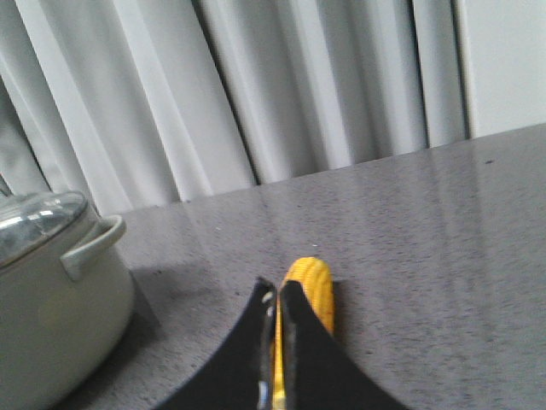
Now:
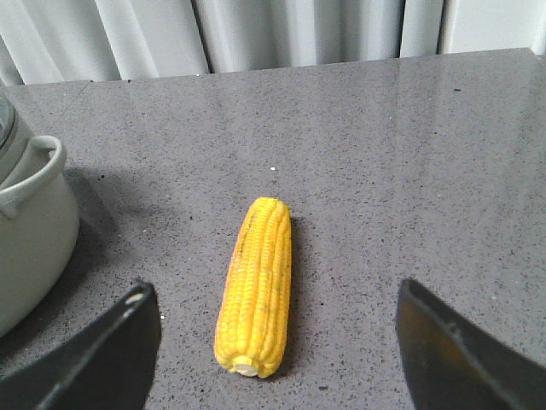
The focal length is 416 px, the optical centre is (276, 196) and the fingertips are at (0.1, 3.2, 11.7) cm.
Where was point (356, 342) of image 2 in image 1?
[408, 385]
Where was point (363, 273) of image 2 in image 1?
[411, 321]
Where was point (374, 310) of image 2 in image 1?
[426, 353]
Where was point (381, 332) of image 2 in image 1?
[436, 372]
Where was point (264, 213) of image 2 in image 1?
[304, 267]
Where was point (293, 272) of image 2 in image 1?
[338, 327]
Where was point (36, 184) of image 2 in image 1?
[98, 247]
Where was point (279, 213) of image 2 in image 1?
[318, 267]
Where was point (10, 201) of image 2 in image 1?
[75, 261]
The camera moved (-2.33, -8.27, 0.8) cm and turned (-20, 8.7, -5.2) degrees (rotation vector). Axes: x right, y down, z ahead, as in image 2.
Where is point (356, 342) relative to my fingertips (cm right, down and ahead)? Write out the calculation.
Same point in image 1: (408, 385)
Lens distortion: small
Corrected for the turn = (408, 385) rotated by (20, -8.7, 5.2) degrees = (323, 232)
Shift in y = 232 - 342 = -110 px
Pixels from centre = 232 - 196 = 36 px
Depth = (focal length * move down - pixels from centre * move ahead) / shift = (416 * (-8.27) - 36 * 0.8) / (-110) = (-3440.32 - 28.8) / (-110) = -3469.12 / (-110) = 31.5 cm
Right of the camera = (x - centre x) * depth / focal length = (356 - 276) * 31.5 / 416 = 6.1 cm
Down from the camera = (y - centre y) * depth / focal length = (342 - 196) * 31.5 / 416 = 11.1 cm
From the fingertips = (right, down, depth) - fingertips = (6.1, 11.1, 31.5) - (0.1, 3.2, 11.7) = (6.0, 7.9, 19.8) cm
If I closed now, would that point be between the fingertips? no
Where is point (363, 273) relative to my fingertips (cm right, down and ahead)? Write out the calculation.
Same point in image 1: (411, 321)
Lens distortion: small
Corrected for the turn = (411, 321) rotated by (20, -8.7, 5.2) degrees = (335, 178)
Shift in y = 178 - 273 = -95 px
Pixels from centre = 178 - 196 = -18 px
Depth = (focal length * move down - pixels from centre * move ahead) / shift = (416 * (-8.27) - (-18) * 0.8) / (-95) = (-3440.32 - (-14.4)) / (-95) = -3425.92 / (-95) = 36.1 cm
Right of the camera = (x - centre x) * depth / focal length = (363 - 276) * 36.1 / 416 = 7.5 cm
Down from the camera = (y - centre y) * depth / focal length = (273 - 196) * 36.1 / 416 = 6.7 cm
From the fingertips = (right, down, depth) - fingertips = (7.5, 6.7, 36.1) - (0.1, 3.2, 11.7) = (7.4, 3.5, 24.4) cm
If I closed now, would that point be between the fingertips? no
